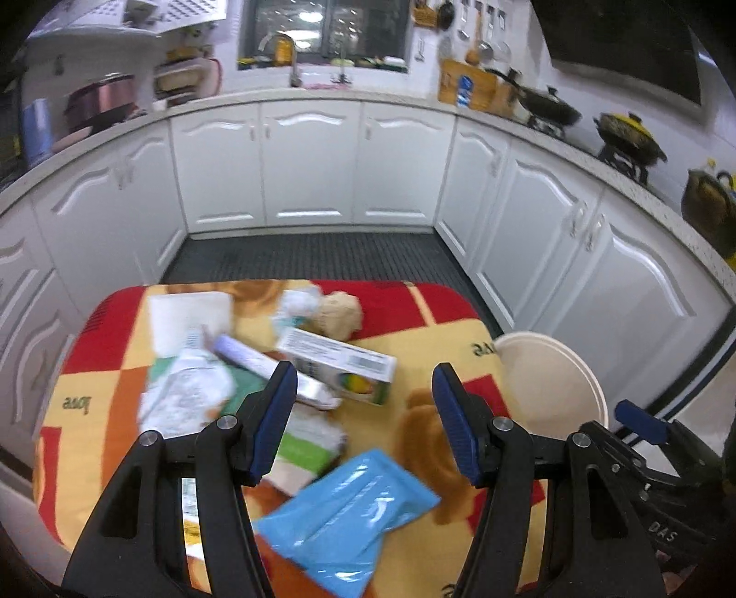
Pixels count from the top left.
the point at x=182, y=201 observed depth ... 117.3 cm
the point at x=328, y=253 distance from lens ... 134.4 cm
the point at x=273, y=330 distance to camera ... 31.1 cm
